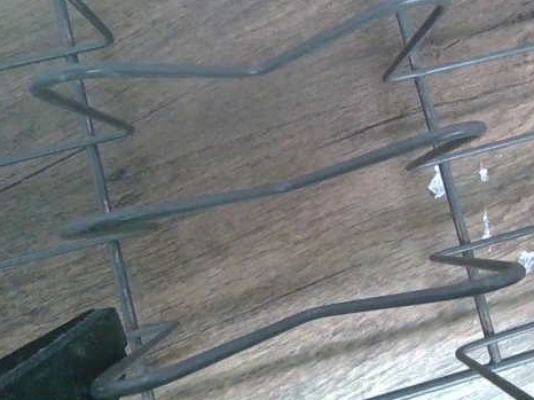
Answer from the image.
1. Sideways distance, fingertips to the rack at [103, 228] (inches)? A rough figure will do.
Maybe 3 inches to the left.
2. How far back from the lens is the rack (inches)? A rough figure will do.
Maybe 6 inches.
